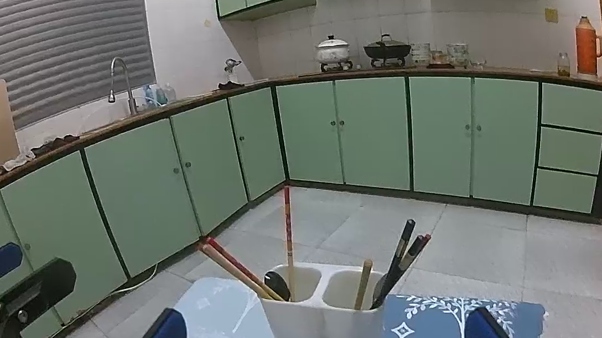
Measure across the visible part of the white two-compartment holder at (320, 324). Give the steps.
Real size ≈ 13.9 cm
Edges: (264, 311), (382, 322)
Size in the image = √((382 - 264)² + (322 - 311)²) = 119 px
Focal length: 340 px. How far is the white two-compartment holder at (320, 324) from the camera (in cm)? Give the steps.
Depth = focal length · real size / size in the image = 340 · 13.9 / 119 = 39.7 cm
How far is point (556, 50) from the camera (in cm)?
159.2
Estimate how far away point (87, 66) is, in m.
1.51
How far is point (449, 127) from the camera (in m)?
1.73
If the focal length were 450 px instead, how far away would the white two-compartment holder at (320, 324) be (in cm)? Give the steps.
Depth = focal length · real size / size in the image = 450 · 13.9 / 119 = 52.6 cm
